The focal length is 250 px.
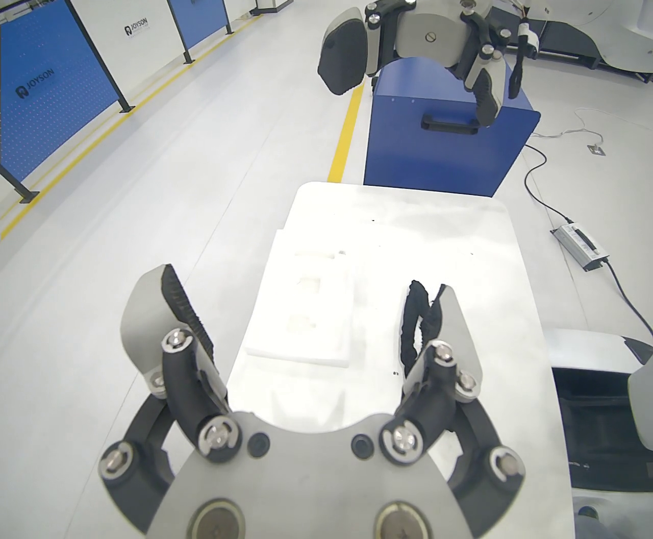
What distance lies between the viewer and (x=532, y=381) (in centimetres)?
42.0

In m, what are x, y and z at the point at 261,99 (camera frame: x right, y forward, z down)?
(-0.524, 2.446, -1.795)

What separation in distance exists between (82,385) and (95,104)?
9.143ft

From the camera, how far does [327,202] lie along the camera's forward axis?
0.714 m

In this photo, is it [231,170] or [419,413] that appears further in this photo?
[231,170]

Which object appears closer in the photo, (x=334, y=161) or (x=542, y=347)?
(x=542, y=347)

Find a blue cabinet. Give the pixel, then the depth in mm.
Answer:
(448,143), 646 mm

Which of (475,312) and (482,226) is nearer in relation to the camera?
(475,312)

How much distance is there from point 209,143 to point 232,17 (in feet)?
12.427

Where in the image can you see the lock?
(414, 327)

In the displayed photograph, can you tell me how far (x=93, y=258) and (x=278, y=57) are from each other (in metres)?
3.352

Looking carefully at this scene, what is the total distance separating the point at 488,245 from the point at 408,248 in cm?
19.7

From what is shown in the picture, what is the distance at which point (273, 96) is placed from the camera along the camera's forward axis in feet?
8.084

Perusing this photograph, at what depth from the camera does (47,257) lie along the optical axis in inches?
59.10

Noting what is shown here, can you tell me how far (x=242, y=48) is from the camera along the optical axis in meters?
3.468

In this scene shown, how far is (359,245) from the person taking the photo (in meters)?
0.619

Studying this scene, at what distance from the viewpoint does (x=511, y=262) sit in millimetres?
559

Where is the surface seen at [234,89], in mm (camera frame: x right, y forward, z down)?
(-866, 2639, -2066)

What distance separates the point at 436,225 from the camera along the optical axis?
2.091ft
